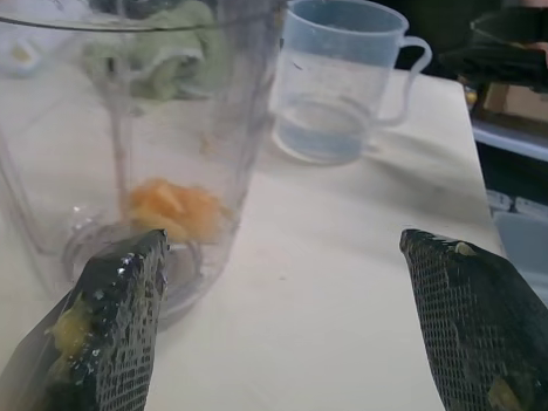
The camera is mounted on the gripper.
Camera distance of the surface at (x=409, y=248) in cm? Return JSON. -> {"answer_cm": 10.0}
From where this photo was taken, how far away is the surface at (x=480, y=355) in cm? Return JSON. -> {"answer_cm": 7.1}
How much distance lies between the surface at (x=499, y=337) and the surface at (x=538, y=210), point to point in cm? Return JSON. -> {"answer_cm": 127.6}
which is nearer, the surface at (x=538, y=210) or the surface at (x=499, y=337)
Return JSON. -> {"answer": "surface at (x=499, y=337)"}
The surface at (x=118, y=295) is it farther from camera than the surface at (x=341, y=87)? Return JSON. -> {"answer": false}
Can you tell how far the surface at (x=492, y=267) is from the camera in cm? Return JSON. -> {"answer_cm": 7.6}
